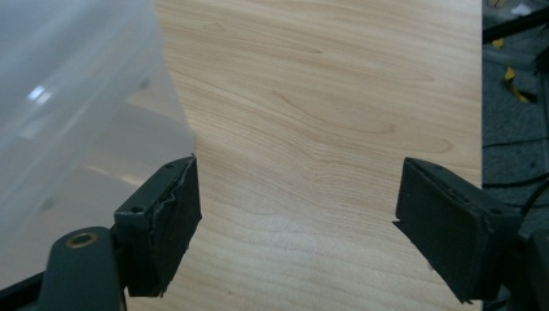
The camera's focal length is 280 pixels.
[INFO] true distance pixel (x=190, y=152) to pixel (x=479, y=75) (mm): 248
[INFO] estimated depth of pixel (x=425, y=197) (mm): 84
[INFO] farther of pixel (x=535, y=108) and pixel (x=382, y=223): pixel (x=535, y=108)
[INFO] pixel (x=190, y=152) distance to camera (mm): 203
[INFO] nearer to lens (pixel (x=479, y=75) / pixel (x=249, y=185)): pixel (x=249, y=185)
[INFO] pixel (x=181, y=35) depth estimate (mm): 259
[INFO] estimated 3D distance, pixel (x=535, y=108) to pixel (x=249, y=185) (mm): 1403
